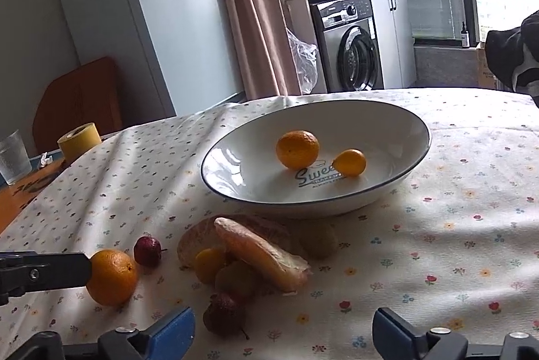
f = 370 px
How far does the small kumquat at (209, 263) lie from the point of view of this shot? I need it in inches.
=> ~9.4 in
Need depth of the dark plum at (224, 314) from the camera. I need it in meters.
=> ~0.201 m
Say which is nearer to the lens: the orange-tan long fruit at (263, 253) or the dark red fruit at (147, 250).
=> The orange-tan long fruit
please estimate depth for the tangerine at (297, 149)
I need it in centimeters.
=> ~32.4 cm
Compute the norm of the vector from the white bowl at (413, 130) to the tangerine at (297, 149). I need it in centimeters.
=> ~10.7 cm
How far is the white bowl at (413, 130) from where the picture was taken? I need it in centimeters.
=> ~30.6 cm
